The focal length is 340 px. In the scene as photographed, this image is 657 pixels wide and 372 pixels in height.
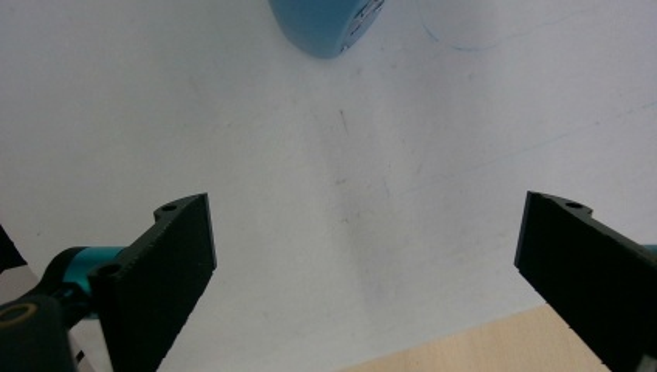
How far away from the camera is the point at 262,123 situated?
213 millimetres

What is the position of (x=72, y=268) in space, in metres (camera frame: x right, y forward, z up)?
(-0.053, 0.070, -0.017)

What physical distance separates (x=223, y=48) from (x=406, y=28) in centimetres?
11.1

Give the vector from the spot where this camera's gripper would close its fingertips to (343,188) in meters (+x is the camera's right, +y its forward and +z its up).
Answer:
(0.002, 0.113, 0.007)

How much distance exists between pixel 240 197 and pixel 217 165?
0.026 m

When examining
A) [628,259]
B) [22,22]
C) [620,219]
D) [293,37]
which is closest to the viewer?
[628,259]

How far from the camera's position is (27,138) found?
210mm

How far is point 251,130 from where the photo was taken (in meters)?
0.214

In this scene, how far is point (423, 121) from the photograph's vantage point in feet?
0.708

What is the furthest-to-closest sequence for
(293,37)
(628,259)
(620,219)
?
(620,219)
(293,37)
(628,259)

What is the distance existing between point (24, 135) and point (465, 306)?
0.321 metres

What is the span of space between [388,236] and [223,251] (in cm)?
11.5

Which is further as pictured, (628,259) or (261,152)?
(261,152)

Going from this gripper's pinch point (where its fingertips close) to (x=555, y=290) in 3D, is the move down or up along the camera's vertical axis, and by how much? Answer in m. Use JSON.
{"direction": "down", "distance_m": 0.018}

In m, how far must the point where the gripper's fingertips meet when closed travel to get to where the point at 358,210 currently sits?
0.118

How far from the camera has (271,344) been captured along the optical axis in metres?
0.253

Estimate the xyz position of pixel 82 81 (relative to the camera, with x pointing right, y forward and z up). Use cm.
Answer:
(-14.9, 20.3, 6.4)

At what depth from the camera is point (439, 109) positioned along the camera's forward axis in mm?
214

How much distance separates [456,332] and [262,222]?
170mm

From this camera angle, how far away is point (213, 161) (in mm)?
218

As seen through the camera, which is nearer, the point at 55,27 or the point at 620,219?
the point at 55,27

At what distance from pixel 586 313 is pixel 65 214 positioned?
0.905 feet

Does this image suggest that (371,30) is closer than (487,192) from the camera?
Yes

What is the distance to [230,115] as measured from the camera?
0.211 metres

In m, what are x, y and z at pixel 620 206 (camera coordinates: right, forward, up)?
(0.207, 0.235, -0.014)

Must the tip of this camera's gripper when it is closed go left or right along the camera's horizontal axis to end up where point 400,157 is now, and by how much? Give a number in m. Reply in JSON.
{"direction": "right", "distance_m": 0.039}

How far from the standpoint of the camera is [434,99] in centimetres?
21.3
